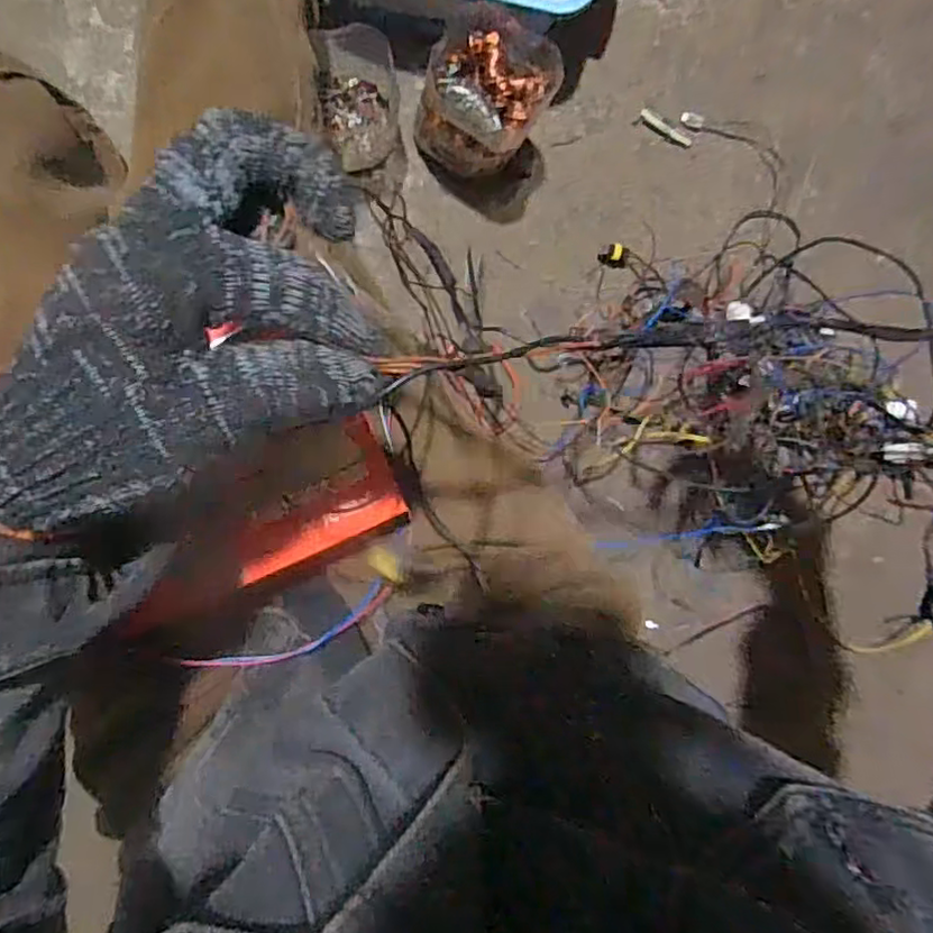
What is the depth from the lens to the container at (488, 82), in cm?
71.9
